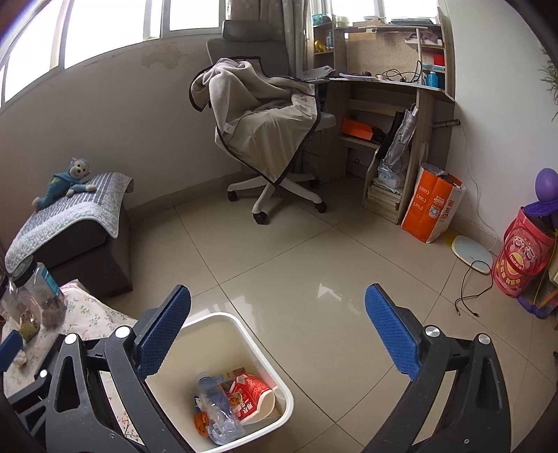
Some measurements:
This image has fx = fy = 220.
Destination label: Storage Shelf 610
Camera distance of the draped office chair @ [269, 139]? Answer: about 75.1 centimetres
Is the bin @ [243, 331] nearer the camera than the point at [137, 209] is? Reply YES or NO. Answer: YES
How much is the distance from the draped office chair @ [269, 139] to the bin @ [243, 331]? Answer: about 65.9 centimetres
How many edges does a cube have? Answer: Twelve edges
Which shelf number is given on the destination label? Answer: The destination label gives shelf number 610.
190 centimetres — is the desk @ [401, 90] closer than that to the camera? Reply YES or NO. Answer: YES
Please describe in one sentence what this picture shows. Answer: The picture shows a tiled room with an office chair draped in a light blanket, a wooden desk with shelves, a plush toy on a dark padded seat, and a white container of assorted items near a black gripper.
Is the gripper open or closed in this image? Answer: The gripper is open.
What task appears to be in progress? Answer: Sorting or picking up items from a white container
